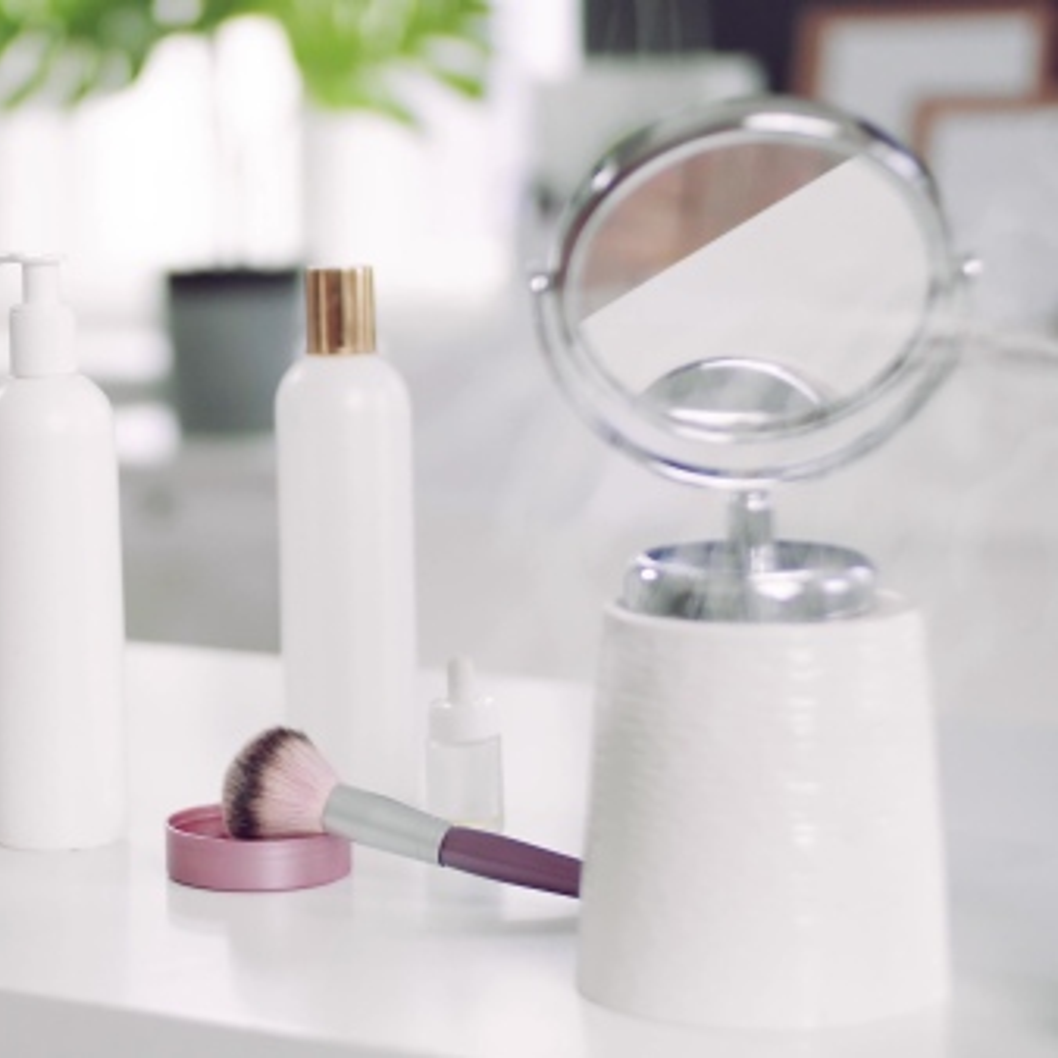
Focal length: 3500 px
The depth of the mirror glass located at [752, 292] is 122 centimeters.
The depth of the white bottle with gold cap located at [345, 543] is 139 centimeters.
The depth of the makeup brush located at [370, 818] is 128 centimeters.
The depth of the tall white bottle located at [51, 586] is 134 centimeters.
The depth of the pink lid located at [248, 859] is 129 centimeters.
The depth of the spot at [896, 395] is 115 centimeters.
